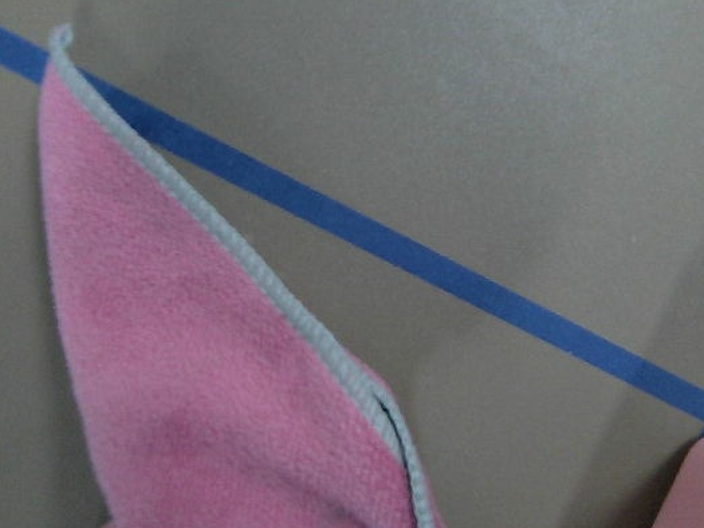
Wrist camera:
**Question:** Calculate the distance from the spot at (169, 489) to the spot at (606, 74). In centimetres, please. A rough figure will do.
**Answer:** 19 centimetres

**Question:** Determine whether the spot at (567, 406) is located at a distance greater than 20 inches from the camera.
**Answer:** no

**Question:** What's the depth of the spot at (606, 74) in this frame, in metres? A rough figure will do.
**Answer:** 0.20 metres

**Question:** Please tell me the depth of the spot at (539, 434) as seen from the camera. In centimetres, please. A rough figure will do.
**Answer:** 21 centimetres

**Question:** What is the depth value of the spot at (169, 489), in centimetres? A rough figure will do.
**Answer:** 17 centimetres

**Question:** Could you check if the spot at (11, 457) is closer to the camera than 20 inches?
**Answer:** yes

